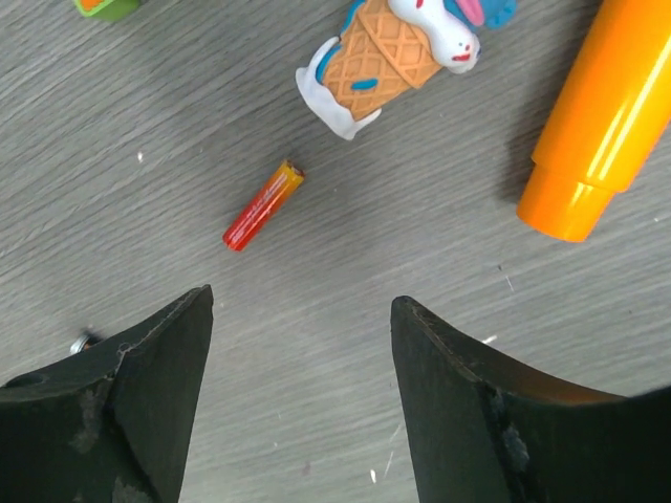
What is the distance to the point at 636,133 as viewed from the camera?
0.140 meters

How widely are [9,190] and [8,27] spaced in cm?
6.7

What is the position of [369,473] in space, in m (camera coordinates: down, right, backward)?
(0.117, 0.017, -0.238)

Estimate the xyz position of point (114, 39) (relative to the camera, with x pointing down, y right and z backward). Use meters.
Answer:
(-0.081, -0.084, -0.166)

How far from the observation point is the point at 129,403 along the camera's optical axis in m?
0.080

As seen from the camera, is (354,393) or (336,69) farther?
(354,393)

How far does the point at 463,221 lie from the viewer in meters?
0.184

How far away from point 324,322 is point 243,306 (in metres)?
0.038

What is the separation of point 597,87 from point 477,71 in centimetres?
3.9

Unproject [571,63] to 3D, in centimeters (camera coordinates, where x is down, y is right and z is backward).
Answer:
(-6.5, 8.1, -16.1)

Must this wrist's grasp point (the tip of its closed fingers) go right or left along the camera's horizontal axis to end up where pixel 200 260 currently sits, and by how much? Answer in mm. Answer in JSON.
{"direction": "left", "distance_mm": 48}

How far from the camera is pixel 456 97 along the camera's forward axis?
0.167m

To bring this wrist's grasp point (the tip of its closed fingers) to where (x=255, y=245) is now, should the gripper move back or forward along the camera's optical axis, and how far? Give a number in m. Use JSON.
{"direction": "forward", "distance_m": 0.045}

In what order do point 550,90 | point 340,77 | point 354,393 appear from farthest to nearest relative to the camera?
1. point 354,393
2. point 550,90
3. point 340,77

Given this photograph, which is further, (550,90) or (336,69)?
(550,90)

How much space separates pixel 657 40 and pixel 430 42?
0.203 ft

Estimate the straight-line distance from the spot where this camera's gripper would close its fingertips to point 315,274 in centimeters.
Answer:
4.9

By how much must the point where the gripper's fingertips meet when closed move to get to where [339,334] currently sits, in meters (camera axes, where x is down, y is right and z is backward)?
(0.021, 0.013, -0.059)

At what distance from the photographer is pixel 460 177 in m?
0.178

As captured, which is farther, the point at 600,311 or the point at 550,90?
the point at 600,311

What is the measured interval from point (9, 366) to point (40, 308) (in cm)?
4.5

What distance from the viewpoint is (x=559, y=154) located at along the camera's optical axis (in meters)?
0.152

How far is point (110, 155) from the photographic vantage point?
0.183m

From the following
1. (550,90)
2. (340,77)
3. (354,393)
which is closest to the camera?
(340,77)

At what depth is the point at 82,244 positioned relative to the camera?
0.654 ft

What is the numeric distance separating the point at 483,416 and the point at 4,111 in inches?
8.29

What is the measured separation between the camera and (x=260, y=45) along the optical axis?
6.48 inches
